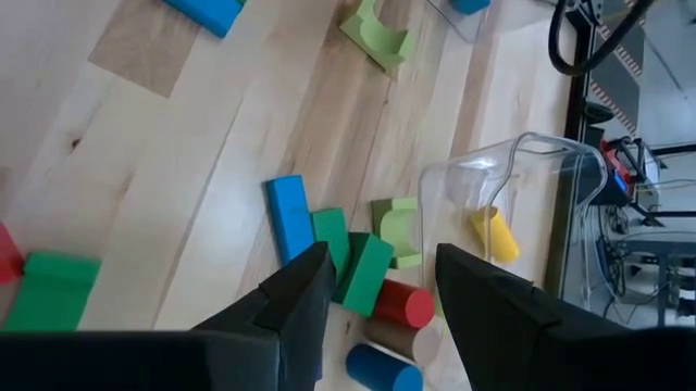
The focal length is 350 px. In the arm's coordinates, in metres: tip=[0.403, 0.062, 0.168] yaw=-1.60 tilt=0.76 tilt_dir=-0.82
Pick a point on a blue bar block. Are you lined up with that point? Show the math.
Blue bar block: pixel (290, 217)
Spot straight below the gripper: (235, 251)
Error right in the image ≈ 0.035 m
Error up in the image ≈ 0.025 m
Image right, in the arm's axes = (cos(yaw), sin(yaw)) = (cos(-1.60), sin(-1.60)) = (-0.029, -1.000)
Image up, in the arm's axes = (-sin(yaw), cos(yaw)) = (1.000, -0.029)
Move = error right × image right + error up × image up = 0.035 × (-0.029, -1.000) + 0.025 × (1.000, -0.029) = (0.024, -0.036) m
Target = tip + move = (0.403, 0.062) + (0.024, -0.036) = (0.427, 0.026) m
Distance to move = √(0.024² + (-0.036)²) = 0.043 m
Lined up (within 0.02 m)? 0.043 ≥ 0.02, so no
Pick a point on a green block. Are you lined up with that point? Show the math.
Green block: pixel (59, 278)
Spot straight below the gripper: (235, 251)
Error right in the image ≈ -0.095 m
Error up in the image ≈ -0.013 m
Image right, in the arm's axes = (cos(yaw), sin(yaw)) = (cos(-1.60), sin(-1.60)) = (-0.029, -1.000)
Image up, in the arm's axes = (-sin(yaw), cos(yaw)) = (1.000, -0.029)
Move = error right × image right + error up × image up = -0.095 × (-0.029, -1.000) + (-0.013) × (1.000, -0.029) = (-0.010, 0.095) m
Target = tip + move = (0.403, 0.062) + (-0.010, 0.095) = (0.393, 0.157) m
Distance to move = √((-0.010)² + 0.095²) = 0.096 m
Lined up (within 0.02 m)? 0.096 ≥ 0.02, so no
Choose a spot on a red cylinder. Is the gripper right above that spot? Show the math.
Red cylinder: pixel (405, 307)
Spot straight below the gripper: (235, 251)
Error right in the image ≈ 0.111 m
Error up in the image ≈ -0.041 m
Image right, in the arm's axes = (cos(yaw), sin(yaw)) = (cos(-1.60), sin(-1.60)) = (-0.029, -1.000)
Image up, in the arm's axes = (-sin(yaw), cos(yaw)) = (1.000, -0.029)
Move = error right × image right + error up × image up = 0.111 × (-0.029, -1.000) + (-0.041) × (1.000, -0.029) = (-0.044, -0.110) m
Target = tip + move = (0.403, 0.062) + (-0.044, -0.110) = (0.359, -0.048) m
Distance to move = √((-0.044)² + (-0.110)²) = 0.118 m
Lined up (within 0.02 m)? 0.118 ≥ 0.02, so no
